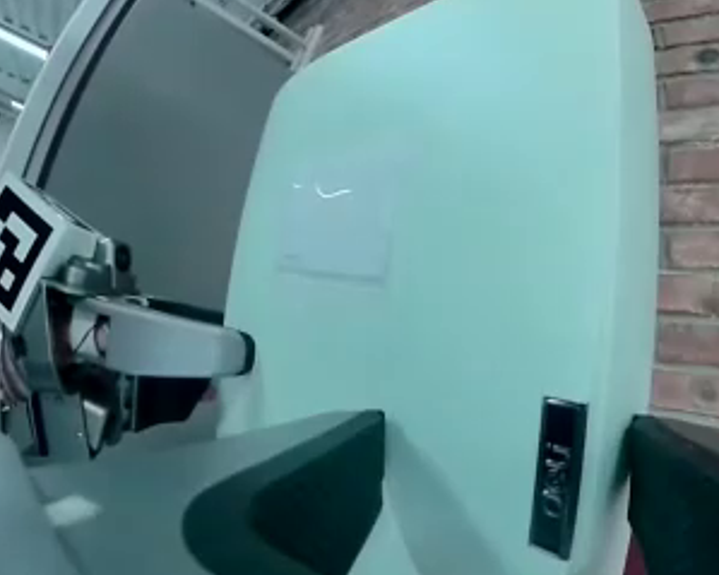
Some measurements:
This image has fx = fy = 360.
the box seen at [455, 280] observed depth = 0.09 m
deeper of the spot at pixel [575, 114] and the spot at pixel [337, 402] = the spot at pixel [337, 402]
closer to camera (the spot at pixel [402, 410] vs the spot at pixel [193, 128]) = the spot at pixel [402, 410]
